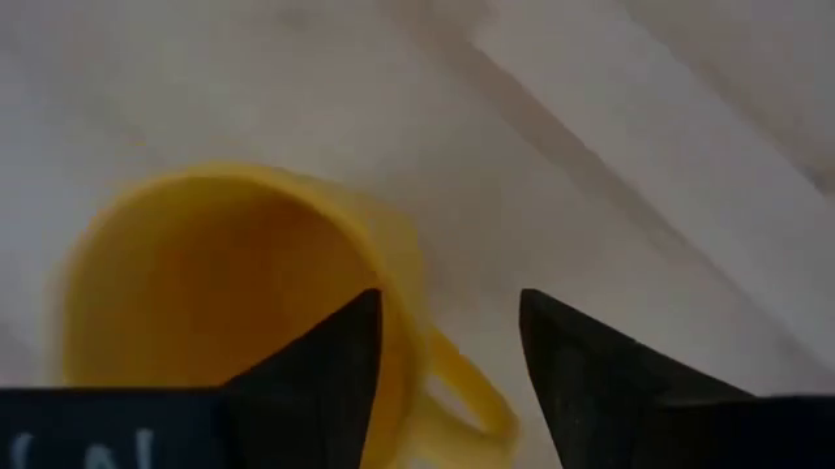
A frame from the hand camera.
Operator: left or right for the mug at [236, 249]
Robot: Left.
